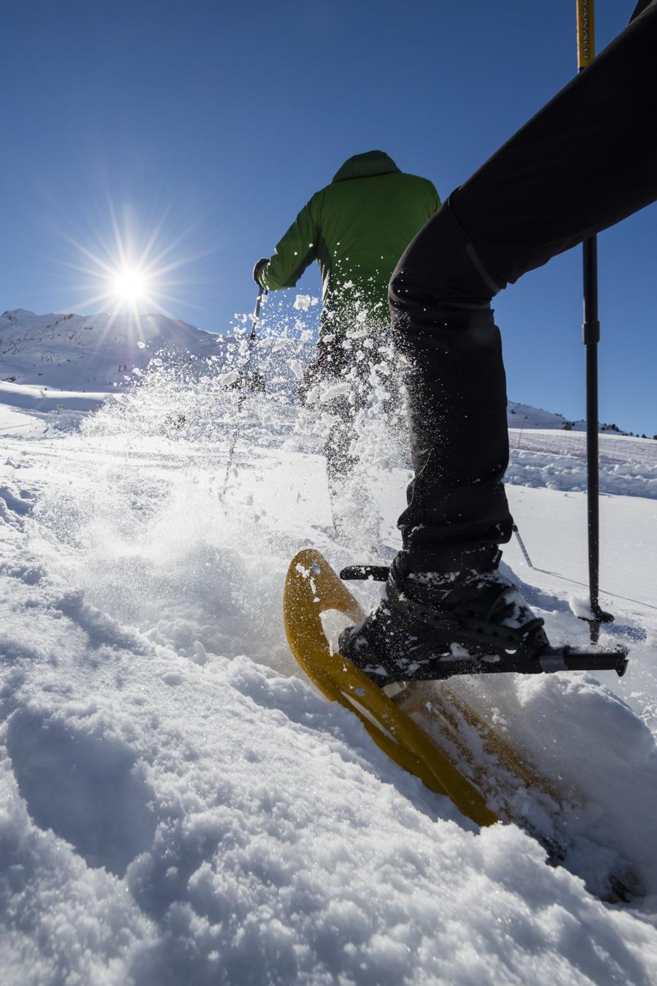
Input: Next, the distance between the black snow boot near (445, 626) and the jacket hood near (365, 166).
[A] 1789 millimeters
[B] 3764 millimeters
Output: [A]
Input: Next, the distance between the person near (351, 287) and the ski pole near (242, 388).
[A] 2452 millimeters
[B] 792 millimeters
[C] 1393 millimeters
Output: [B]
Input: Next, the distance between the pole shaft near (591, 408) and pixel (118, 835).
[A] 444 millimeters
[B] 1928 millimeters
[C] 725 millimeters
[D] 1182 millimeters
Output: [D]
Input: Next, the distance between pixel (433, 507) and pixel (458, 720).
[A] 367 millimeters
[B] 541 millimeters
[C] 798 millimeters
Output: [A]
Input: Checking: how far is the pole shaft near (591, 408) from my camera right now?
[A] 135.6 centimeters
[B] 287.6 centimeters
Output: [A]
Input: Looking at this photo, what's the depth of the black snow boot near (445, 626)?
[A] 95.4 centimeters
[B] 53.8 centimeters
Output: [A]
